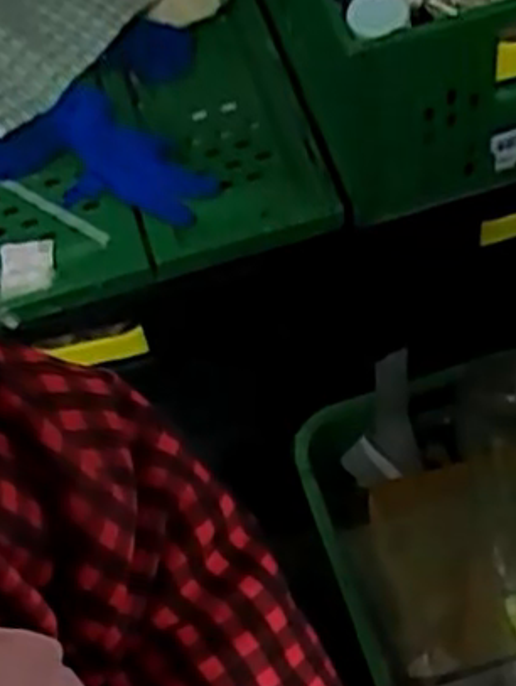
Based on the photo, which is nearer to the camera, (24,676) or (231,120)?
(24,676)

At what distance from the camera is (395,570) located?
3.216 ft

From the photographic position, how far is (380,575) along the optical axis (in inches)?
38.66

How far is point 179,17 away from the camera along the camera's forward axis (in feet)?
3.545

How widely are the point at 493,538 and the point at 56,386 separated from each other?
2.233 ft

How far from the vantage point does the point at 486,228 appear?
3.308 feet

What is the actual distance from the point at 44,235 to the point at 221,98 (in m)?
0.208

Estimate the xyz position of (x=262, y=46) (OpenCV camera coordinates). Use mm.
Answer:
(5, -277, 1081)

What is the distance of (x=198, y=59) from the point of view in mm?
1068

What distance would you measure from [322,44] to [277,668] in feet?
2.378

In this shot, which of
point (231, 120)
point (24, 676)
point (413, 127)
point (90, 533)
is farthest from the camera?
point (231, 120)

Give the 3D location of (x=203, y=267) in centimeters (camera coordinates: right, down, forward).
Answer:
(-4.9, -6.5, 98.6)

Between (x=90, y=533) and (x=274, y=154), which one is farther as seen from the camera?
(x=274, y=154)

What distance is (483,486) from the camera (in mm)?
997

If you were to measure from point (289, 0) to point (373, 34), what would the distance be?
0.721ft

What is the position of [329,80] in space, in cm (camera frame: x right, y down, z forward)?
(6.7, -23.4, 102.1)

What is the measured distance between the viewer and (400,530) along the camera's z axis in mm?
993

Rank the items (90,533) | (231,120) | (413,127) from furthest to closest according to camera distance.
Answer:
(231,120)
(413,127)
(90,533)

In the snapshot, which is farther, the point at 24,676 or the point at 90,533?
the point at 90,533

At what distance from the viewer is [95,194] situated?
1016 mm

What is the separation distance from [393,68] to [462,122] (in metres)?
0.071

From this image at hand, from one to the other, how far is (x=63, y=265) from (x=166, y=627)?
0.673m

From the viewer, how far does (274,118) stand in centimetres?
101.8
